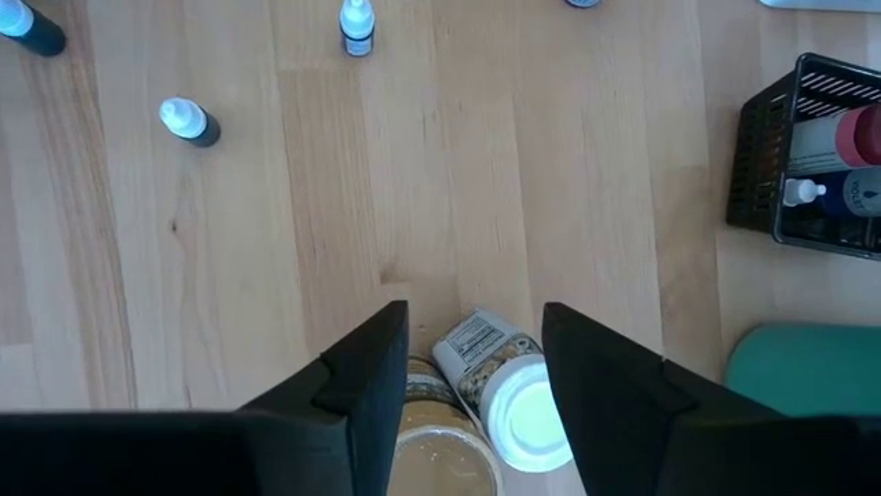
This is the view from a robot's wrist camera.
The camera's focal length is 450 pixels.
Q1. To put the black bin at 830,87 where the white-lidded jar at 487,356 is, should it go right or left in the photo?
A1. left

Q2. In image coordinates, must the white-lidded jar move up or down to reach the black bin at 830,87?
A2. up

